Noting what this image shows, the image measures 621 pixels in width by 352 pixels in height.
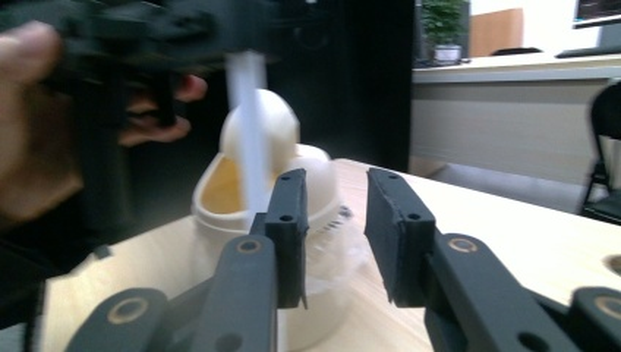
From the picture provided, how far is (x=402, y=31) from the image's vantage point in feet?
4.252

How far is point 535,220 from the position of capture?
428 millimetres

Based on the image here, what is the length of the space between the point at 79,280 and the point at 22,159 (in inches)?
14.20

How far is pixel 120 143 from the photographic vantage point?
0.580ft

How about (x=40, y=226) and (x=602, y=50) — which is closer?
(x=40, y=226)

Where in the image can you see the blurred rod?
(251, 140)

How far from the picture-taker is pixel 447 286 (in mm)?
63

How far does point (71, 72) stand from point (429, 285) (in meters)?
0.177

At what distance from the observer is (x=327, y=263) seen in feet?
0.865

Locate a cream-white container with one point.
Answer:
(238,198)

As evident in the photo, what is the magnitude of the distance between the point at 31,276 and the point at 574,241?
522mm

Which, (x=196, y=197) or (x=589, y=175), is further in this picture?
(x=589, y=175)

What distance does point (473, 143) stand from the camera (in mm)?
1585

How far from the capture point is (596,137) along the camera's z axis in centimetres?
83.8

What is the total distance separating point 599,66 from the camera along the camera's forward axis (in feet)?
3.689

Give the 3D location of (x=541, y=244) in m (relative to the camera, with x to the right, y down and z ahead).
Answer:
(0.278, 0.083, 0.380)

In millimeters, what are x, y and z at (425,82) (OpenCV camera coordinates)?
(617, -495, 1697)

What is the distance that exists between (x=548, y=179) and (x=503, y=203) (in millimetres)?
1152

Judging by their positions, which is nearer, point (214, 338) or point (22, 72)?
point (214, 338)
